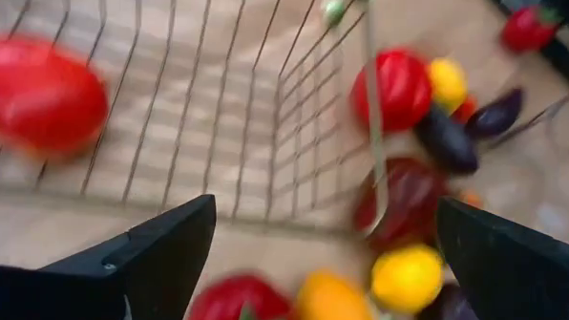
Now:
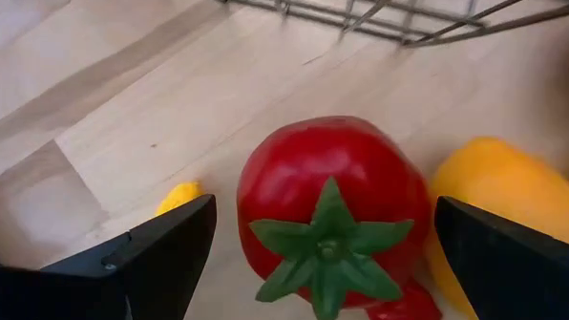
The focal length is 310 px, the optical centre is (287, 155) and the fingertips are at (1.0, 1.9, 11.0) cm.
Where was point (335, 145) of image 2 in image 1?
[246, 287]
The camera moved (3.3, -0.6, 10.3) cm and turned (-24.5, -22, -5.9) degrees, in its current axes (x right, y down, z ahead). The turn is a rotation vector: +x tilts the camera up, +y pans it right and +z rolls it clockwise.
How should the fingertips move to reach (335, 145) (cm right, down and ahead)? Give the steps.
Match in image 1: (246, 287)
Lens distortion: small
Corrected for the turn = (246, 287) rotated by (24.5, 22, 5.9) degrees = (361, 149)
Disparity in x = 361 - 335 = 26 px
Pixels from centre = 361 - 287 = 74 px
Depth = (focal length * move right - pixels from centre * move ahead) / disparity = (310 * 3.3 - 74 * 10.3) / 26 = (1023 - 762.2) / 26 = 260.8 / 26 = 10.0 cm
Right of the camera = (x - centre x) * depth / focal length = (335 - 287) * 10.0 / 310 = 1.5 cm
Down from the camera = (y - centre y) * depth / focal length = (145 - 155) * 10.0 / 310 = -0.3 cm
Offset = (right, down, depth) - fingertips = (1.5, -0.3, 10.0) - (1.0, 1.9, 11.0) = (0.5, -2.2, -1.0) cm
Would the fingertips close on that exact spot? no
